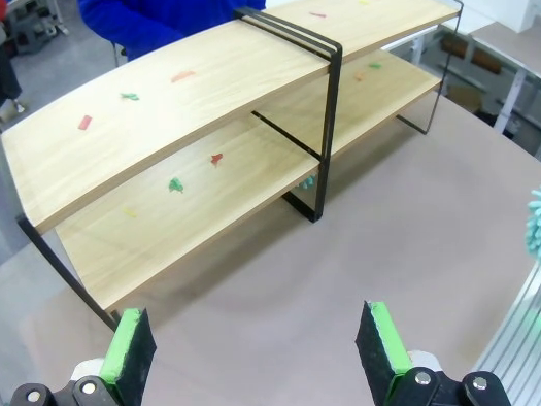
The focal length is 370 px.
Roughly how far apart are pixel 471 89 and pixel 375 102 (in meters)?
2.089

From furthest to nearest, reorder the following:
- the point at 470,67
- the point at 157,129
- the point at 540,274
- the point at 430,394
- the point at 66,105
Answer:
the point at 470,67 > the point at 540,274 > the point at 66,105 > the point at 157,129 > the point at 430,394

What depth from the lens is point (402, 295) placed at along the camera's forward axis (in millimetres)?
614

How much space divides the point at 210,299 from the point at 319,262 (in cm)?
20.4

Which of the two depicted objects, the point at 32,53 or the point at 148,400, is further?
the point at 32,53

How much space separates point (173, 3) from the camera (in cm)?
70.9

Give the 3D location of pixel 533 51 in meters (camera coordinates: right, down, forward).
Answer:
(1.372, -0.802, 1.492)

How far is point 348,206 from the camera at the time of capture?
0.738m

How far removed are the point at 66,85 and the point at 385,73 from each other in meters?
2.615

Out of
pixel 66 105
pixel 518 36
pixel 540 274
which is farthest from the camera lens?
pixel 518 36

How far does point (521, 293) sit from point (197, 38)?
744 millimetres

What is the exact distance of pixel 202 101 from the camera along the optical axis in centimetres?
40.3

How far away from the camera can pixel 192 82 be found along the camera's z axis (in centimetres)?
42.7

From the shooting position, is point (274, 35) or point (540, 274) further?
point (540, 274)

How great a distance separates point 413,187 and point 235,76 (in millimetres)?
499

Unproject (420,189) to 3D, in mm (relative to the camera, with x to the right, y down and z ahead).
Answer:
(326, -32, 766)

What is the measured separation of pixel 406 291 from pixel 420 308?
41 mm

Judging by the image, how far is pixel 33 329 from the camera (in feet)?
1.857

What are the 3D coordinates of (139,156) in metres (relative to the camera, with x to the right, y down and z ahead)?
(-0.128, -0.047, 0.349)

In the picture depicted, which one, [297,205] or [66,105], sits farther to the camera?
[297,205]

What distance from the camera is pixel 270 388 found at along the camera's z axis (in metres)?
0.519

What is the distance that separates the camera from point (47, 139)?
1.228ft

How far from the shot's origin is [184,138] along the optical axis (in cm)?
37.0
